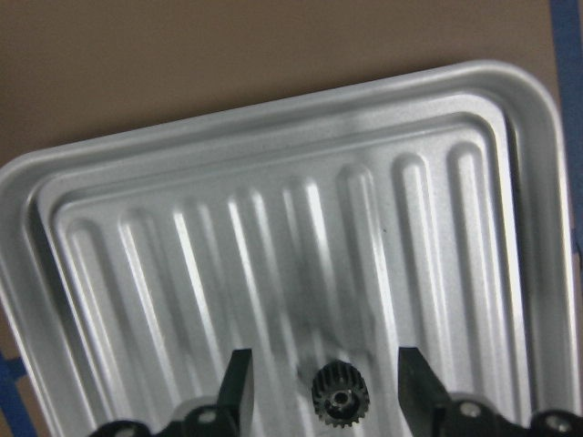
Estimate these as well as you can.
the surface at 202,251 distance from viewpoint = 0.16 metres
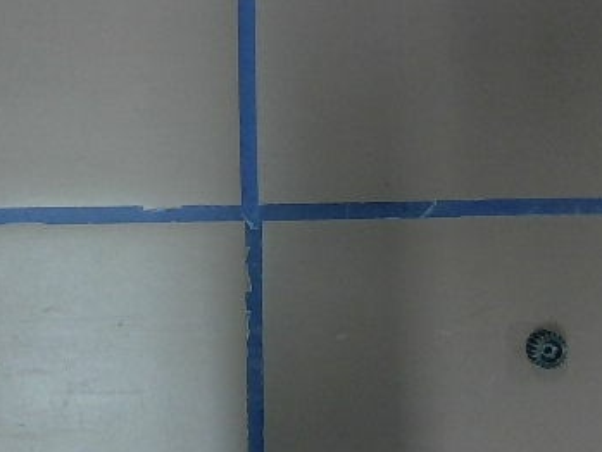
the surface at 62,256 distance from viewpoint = 0.46 metres
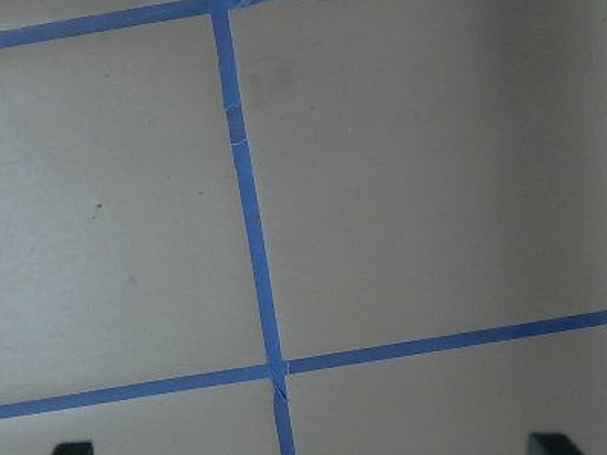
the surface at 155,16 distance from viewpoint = 0.41 metres
